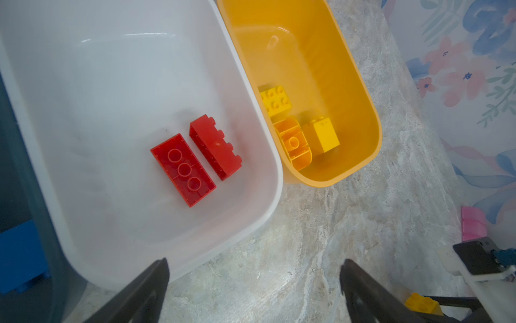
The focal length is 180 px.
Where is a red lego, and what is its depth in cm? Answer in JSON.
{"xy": [176, 158], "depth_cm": 18.0}
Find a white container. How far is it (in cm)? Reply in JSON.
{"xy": [115, 71], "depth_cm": 19.3}
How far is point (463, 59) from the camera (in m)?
0.399
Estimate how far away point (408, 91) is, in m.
0.402
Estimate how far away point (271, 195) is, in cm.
16.9
